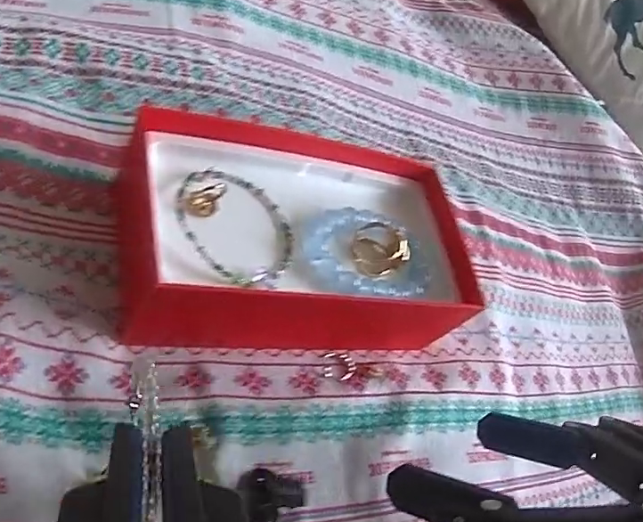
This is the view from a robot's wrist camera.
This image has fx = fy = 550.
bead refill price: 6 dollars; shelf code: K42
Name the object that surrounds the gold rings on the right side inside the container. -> It is a light blue beaded bracelet.
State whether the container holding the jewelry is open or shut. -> It is open, with no lid on it.
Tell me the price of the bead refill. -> The bead refill costs 6 dollars.
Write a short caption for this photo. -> A robotic gripper works beside an open red box of bracelets and rings on a patterned cloth.
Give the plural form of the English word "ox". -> Oxen
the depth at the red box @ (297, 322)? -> 24.3 centimetres
